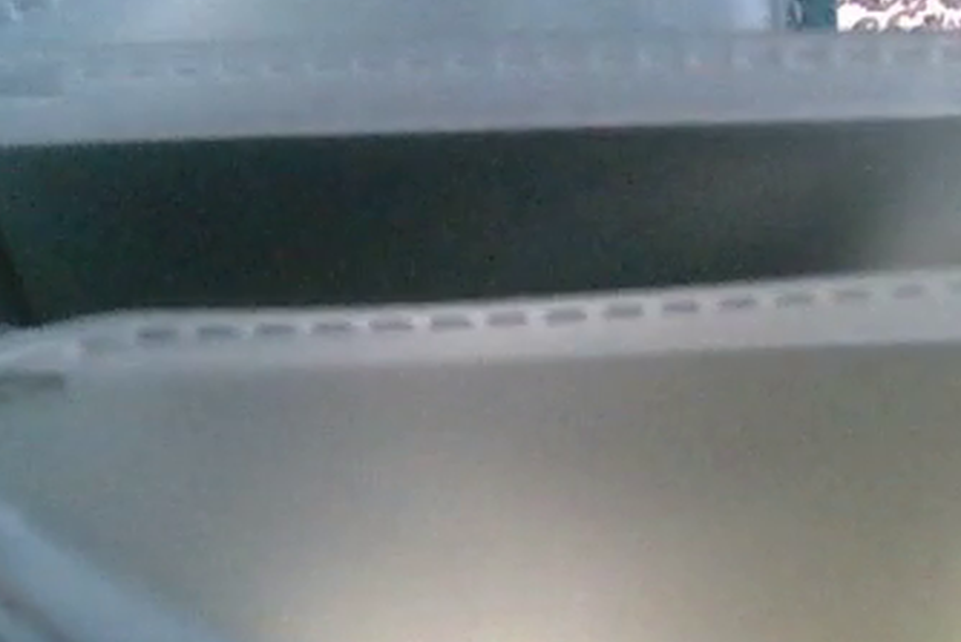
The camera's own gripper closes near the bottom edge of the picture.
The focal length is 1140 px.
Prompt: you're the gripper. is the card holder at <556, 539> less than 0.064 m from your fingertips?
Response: yes

